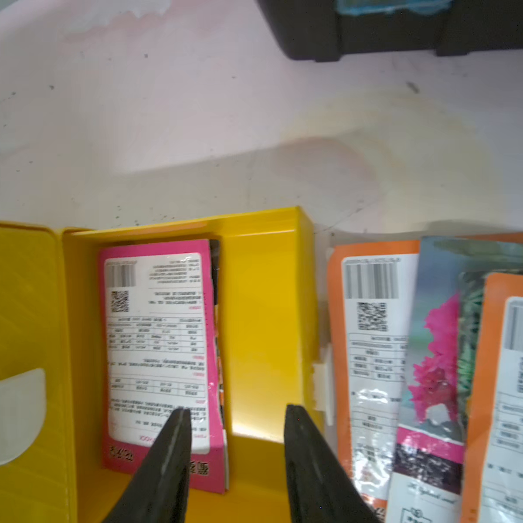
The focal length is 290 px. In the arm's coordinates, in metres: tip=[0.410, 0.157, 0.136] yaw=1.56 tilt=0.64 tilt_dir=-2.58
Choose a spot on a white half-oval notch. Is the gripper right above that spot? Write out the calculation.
White half-oval notch: pixel (7, 405)
Spot straight below the gripper: (299, 344)
Gap right in the picture ≈ -0.124 m
Gap up in the picture ≈ -0.016 m
Picture right, in the arm's axes = (cos(yaw), sin(yaw)) = (cos(1.56), sin(1.56)) = (0.011, 1.000)
Picture up, in the arm's axes = (-sin(yaw), cos(yaw)) = (-1.000, 0.011)
Move = gap right × picture right + gap up × picture up = -0.124 × (0.011, 1.000) + (-0.016) × (-1.000, 0.011) = (0.015, -0.124) m
Target = tip + move = (0.410, 0.157) + (0.015, -0.124) = (0.425, 0.033) m
Distance to move = √(0.015² + (-0.124)²) = 0.125 m
Lined up (within 0.02 m)? 0.125 ≥ 0.02, so no
